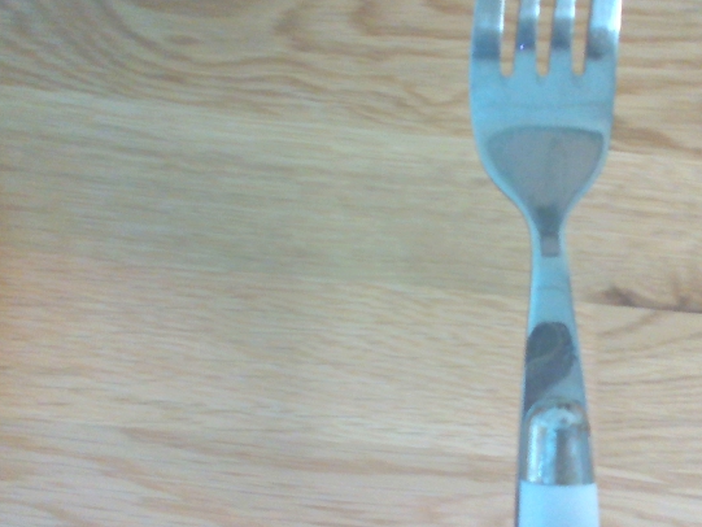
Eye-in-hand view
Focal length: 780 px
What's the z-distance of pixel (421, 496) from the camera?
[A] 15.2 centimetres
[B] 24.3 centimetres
B
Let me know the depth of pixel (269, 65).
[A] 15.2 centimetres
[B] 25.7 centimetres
B
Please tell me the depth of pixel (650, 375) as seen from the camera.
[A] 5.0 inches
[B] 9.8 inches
B
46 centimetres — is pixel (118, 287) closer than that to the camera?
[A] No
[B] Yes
B
